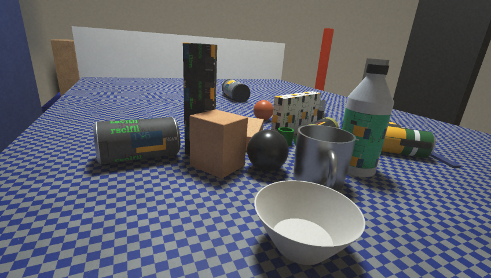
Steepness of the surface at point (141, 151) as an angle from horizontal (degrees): 73
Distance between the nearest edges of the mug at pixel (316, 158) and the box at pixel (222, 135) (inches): 3.1
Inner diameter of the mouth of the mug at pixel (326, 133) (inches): 3.0
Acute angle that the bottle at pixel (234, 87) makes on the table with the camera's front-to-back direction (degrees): 23
